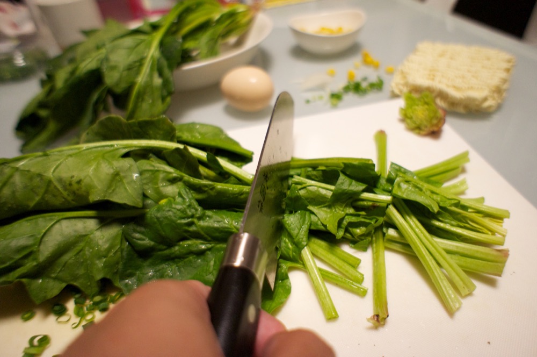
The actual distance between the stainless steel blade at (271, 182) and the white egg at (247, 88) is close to 0.149 m.
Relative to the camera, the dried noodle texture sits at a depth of 0.371 m.
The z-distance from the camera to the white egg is 0.354 m.
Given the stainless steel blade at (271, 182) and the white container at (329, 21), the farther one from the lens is the white container.
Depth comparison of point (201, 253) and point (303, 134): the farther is point (303, 134).
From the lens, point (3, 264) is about 0.223 m away.
